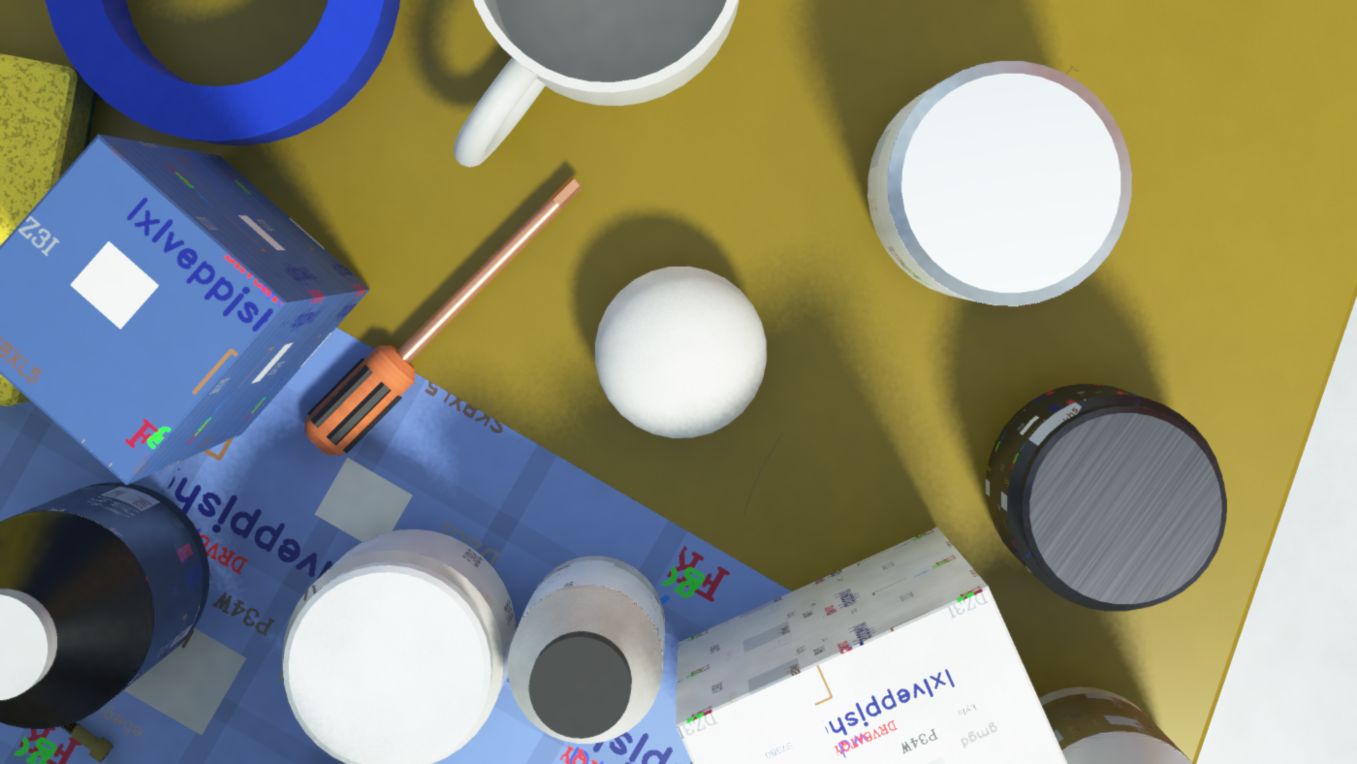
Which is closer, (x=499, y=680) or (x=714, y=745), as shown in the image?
(x=714, y=745)

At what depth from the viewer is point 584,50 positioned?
1.006m

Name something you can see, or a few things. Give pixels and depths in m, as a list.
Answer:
- box [161, 303]: 0.804 m
- mug [589, 55]: 1.006 m

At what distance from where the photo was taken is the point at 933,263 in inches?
35.58

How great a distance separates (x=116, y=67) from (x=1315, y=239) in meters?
0.403

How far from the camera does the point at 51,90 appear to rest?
971 mm

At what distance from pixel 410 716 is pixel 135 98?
0.717 ft

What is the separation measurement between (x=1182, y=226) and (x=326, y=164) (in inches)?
11.42

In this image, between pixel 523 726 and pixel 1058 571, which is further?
pixel 523 726

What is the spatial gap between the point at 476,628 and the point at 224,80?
0.218 m

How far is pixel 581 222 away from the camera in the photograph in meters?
1.013

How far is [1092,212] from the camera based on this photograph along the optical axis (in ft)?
2.960

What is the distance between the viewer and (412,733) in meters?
0.926

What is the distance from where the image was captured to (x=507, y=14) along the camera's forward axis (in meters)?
1.006

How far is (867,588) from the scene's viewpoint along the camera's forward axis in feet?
3.104

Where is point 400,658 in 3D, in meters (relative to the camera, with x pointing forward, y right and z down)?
(0.925, -0.086, 0.085)

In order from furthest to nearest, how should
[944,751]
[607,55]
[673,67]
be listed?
1. [607,55]
2. [673,67]
3. [944,751]

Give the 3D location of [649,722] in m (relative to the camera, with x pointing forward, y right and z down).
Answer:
(1.021, -0.010, 0.116)
